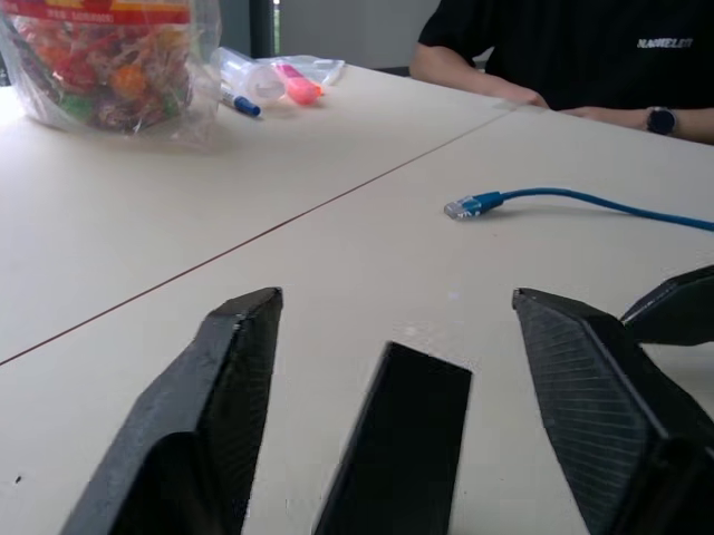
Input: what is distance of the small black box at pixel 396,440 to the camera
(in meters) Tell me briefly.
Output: Close to 0.090 metres.
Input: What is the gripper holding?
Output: Nothing
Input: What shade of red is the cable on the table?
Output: Blue
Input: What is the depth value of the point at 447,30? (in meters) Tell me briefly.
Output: Roughly 0.808 metres from the viewpoint.
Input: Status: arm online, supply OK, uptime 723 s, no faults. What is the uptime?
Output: The uptime is 723 s.
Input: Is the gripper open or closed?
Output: It is open
